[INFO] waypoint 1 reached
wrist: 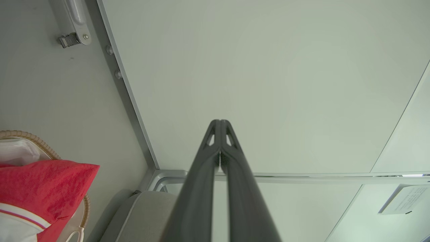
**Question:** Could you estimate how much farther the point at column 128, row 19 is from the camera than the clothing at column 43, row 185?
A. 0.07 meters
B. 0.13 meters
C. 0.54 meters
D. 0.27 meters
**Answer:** D.

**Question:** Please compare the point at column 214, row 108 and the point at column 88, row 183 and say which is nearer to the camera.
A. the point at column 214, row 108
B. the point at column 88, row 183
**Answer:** B.

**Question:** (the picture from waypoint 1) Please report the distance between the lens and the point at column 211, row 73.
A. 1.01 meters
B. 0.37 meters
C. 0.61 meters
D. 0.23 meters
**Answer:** C.

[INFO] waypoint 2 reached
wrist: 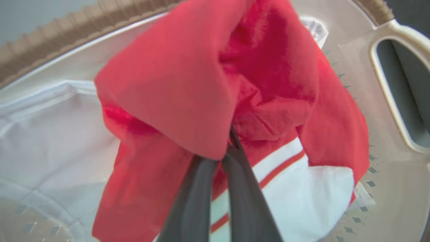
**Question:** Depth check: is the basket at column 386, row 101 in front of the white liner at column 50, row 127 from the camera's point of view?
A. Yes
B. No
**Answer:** B.

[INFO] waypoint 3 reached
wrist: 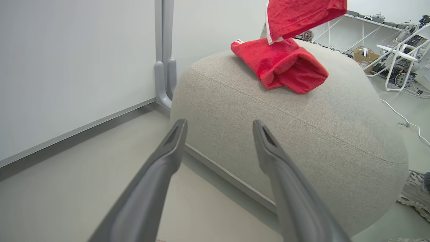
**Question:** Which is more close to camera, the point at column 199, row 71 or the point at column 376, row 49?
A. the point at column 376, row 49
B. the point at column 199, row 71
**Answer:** B.

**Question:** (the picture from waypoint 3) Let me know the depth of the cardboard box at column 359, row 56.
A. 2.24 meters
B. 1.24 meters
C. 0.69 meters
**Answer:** A.

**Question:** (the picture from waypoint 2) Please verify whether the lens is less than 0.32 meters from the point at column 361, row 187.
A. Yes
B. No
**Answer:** A.

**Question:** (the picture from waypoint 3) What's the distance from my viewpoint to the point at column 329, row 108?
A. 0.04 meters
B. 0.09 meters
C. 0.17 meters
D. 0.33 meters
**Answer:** D.

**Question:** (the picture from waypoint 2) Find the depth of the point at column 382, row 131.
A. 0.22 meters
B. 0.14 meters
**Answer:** B.

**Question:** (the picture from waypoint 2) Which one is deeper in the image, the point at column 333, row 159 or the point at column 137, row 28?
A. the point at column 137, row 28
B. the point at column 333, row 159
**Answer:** B.

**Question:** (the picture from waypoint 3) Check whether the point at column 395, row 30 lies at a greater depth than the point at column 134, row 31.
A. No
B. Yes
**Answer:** B.

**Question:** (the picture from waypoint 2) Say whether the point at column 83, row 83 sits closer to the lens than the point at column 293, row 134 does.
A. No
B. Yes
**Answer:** B.

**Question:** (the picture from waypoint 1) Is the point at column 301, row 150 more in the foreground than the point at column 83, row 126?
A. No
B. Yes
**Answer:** A.

